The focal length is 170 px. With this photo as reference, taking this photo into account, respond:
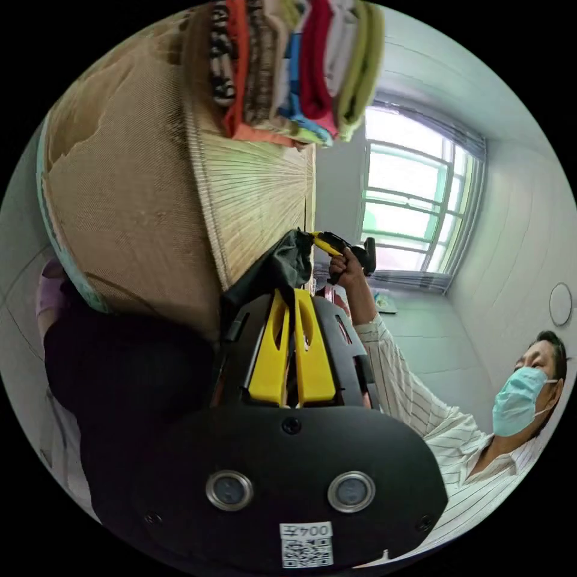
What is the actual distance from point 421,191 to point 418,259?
2104 millimetres

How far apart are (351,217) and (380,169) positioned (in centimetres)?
148.9

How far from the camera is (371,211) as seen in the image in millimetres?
3895

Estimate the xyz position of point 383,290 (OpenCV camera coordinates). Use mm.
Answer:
(2833, -144, 4732)

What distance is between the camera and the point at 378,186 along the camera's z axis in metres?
3.43

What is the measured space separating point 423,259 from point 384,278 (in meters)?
1.51

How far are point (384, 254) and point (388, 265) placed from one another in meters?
0.43

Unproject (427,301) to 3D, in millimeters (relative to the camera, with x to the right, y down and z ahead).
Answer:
(4326, 194, 4339)

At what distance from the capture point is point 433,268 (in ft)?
14.57

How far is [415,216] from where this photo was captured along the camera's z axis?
12.137 feet

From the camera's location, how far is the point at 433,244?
13.053 ft

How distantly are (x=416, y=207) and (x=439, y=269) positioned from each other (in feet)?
7.73

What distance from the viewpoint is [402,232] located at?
407.5cm

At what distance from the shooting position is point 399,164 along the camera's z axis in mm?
2917

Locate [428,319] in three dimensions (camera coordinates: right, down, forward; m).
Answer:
(3.867, 0.679, 3.824)

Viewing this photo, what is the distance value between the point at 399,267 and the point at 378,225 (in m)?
1.60

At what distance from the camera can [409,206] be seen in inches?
140.48

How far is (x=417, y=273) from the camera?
449.5 cm
